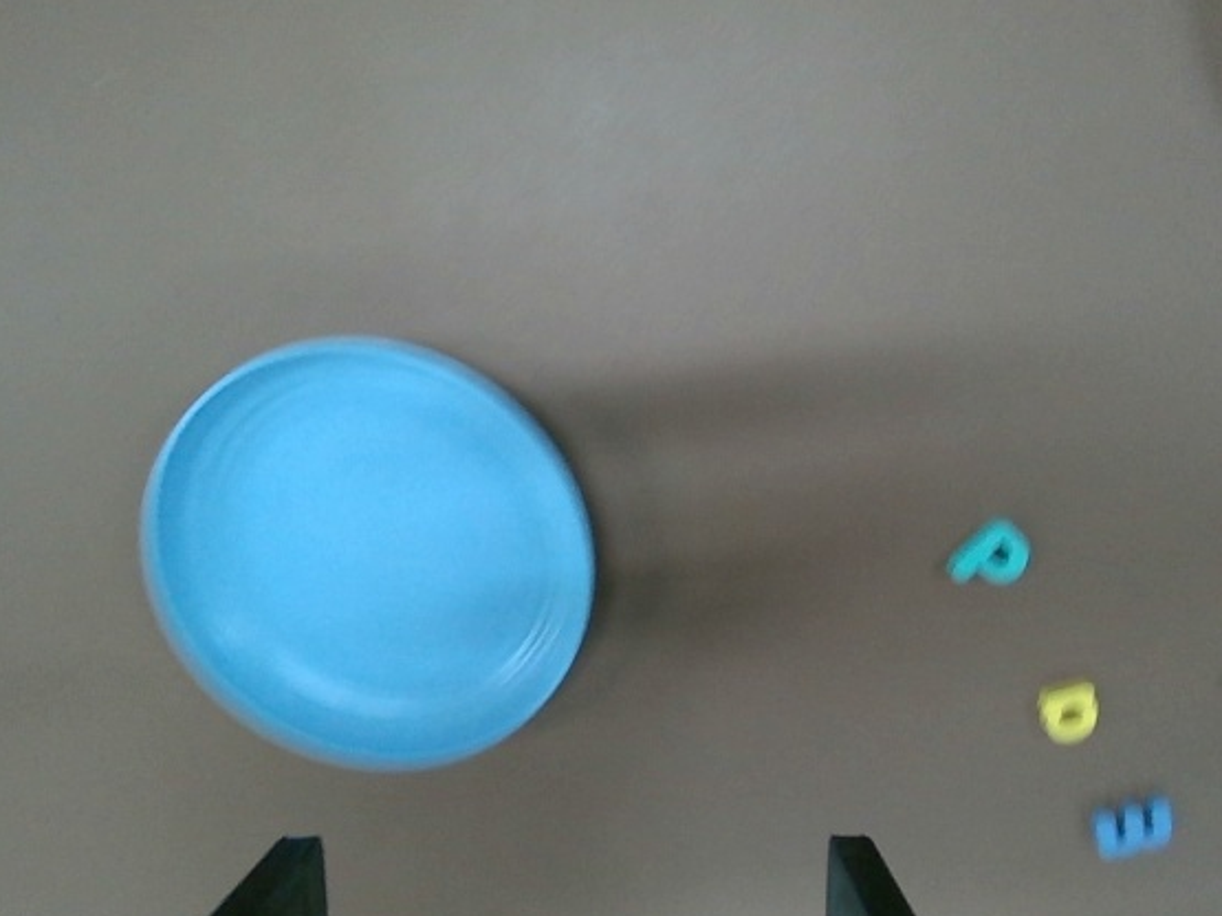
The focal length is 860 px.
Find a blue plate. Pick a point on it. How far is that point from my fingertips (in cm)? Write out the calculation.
Where the fingertips would meet: pixel (578, 856), depth: about 16.4 cm
Blue plate: pixel (368, 562), depth: about 39.4 cm
Ahead = object depth - fingertip depth = 39.4 - 16.4 = 23.0 cm
Right of the fingertips: about -11.1 cm
Down from the fingertips: about -4.9 cm
Total distance = sqrt(ahead^2 + right^2 + down^2) = sqrt(23.0^2 + (-11.1)^2 + (-4.9)^2) = 26.0 cm
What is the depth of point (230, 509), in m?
0.385
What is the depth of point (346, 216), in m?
0.354
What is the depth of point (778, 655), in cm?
40.9
